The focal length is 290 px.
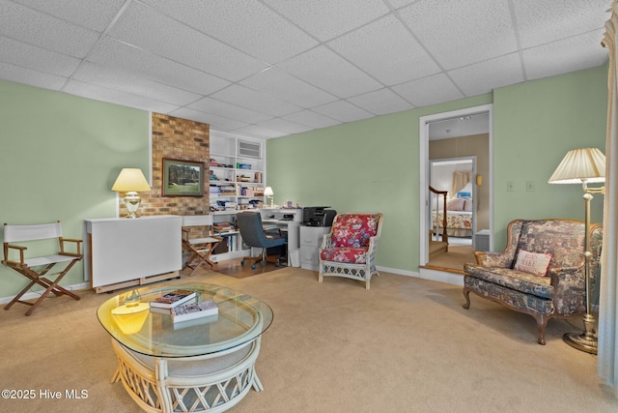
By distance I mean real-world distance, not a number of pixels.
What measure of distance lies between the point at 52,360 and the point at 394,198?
13.7 feet

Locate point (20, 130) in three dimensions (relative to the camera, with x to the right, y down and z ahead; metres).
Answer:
(-3.29, -0.87, 3.28)

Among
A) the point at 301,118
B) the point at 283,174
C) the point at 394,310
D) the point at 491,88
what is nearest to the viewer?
the point at 394,310

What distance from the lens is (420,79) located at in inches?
128

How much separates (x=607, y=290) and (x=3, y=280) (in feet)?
17.7

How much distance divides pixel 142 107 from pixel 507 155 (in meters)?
4.91

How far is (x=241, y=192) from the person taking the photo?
590cm

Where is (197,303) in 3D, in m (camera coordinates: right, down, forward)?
(-0.80, 0.69, 2.07)

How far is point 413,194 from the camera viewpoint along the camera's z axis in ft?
14.1

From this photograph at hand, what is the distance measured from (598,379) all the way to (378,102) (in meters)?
3.43

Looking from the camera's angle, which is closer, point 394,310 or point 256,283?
point 394,310

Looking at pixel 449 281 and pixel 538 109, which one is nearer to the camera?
pixel 538 109

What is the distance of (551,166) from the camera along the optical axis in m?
3.19

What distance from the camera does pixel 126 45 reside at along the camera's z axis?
2.50 m

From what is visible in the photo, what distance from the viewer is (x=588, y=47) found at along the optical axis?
2.56 metres

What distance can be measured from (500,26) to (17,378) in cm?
421

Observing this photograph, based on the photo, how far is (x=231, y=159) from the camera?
5.79 metres

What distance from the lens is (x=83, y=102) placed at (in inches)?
147

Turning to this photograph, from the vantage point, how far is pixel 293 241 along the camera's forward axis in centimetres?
504

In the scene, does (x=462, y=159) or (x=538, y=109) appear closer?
(x=538, y=109)

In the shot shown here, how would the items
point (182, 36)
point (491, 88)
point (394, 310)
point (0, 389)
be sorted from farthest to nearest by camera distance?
1. point (491, 88)
2. point (394, 310)
3. point (182, 36)
4. point (0, 389)

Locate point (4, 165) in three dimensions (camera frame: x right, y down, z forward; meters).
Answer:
(-3.38, -0.45, 3.19)

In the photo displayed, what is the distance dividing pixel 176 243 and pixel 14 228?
167cm
